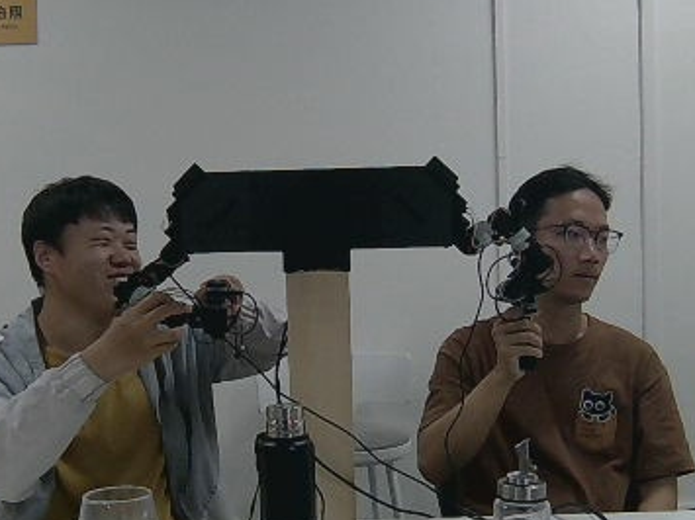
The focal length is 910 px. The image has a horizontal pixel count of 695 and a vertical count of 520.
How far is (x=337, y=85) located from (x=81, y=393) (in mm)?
1608

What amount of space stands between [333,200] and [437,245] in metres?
0.166

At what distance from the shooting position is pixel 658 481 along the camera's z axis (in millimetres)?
1717

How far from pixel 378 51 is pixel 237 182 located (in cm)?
146.1

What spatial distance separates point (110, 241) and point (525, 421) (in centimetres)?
85.0

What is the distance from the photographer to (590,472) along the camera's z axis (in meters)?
1.718

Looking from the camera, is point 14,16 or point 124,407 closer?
point 124,407

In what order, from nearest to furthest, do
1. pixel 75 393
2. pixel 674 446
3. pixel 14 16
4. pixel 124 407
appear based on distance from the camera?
pixel 75 393 < pixel 124 407 < pixel 674 446 < pixel 14 16

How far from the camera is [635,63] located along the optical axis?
272.4cm

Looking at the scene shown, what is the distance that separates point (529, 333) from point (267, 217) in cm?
51.0

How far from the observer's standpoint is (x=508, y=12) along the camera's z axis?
2709 mm

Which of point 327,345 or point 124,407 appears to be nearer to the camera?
point 327,345

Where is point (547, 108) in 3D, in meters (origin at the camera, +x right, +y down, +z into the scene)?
(0.581, -0.440, 2.706)

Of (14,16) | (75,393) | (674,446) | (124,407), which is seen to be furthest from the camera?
(14,16)

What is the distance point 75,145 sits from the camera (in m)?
2.611

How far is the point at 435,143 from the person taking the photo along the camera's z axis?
2.688 metres

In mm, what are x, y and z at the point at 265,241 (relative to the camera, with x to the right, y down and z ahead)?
(-121, -27, 1336)

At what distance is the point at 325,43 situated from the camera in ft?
8.775

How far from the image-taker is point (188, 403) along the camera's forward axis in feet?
5.243

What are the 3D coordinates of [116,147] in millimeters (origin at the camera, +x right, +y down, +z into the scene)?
(-664, -322, 2620)

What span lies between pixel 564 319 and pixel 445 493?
16.11 inches

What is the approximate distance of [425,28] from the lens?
2695 mm
